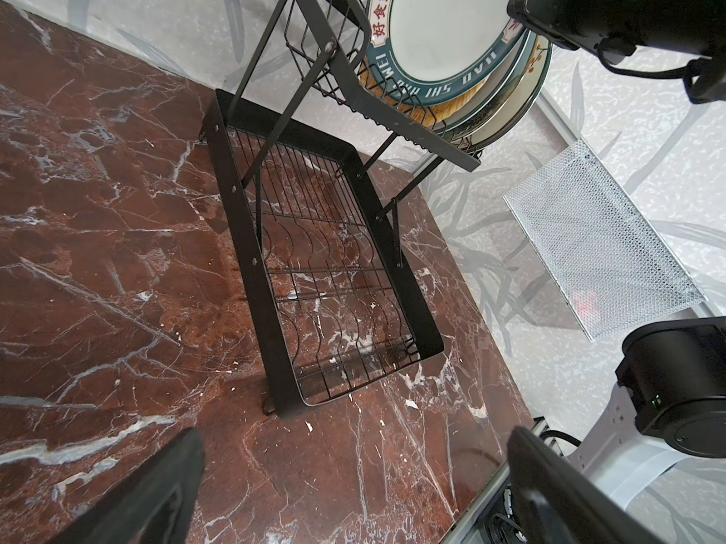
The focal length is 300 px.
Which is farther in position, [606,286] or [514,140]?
[514,140]

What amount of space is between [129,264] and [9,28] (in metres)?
0.298

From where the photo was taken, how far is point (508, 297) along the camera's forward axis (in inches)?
32.45

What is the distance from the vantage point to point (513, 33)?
309 mm

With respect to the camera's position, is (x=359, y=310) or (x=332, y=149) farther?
(x=332, y=149)

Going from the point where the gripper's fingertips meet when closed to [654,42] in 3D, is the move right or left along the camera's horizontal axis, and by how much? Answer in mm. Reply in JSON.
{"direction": "right", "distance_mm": 166}

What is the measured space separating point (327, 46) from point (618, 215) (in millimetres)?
688

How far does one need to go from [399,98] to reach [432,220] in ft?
1.841

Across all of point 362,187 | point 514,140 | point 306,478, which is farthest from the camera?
point 514,140

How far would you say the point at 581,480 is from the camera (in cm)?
7.1

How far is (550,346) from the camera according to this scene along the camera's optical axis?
75.5 cm

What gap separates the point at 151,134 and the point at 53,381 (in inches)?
11.74

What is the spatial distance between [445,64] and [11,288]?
464 millimetres

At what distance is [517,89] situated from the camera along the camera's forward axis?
1.136 ft

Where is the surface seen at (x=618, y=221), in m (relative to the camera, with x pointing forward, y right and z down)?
(0.647, 0.532, -0.100)

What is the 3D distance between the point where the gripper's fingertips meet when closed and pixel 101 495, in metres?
0.248

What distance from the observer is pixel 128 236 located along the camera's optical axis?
1.031 ft

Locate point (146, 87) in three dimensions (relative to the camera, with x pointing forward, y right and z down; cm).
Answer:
(42.0, -30.6, -24.3)

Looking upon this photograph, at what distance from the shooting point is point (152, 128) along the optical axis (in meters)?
0.396

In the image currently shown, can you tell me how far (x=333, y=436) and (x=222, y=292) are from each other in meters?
0.209

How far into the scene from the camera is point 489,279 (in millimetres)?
857

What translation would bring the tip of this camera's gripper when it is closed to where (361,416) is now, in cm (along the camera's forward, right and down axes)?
(31.0, 0.0, 12.9)

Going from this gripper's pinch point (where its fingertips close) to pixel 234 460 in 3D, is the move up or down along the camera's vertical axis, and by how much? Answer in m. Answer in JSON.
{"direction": "down", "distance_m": 0.117}

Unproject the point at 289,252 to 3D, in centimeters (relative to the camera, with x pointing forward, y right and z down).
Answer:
(45.8, -11.2, -2.8)

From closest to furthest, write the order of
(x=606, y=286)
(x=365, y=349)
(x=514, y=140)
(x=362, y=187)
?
1. (x=365, y=349)
2. (x=362, y=187)
3. (x=606, y=286)
4. (x=514, y=140)

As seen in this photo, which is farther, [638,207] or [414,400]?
[638,207]

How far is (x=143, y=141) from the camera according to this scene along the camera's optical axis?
0.378 meters
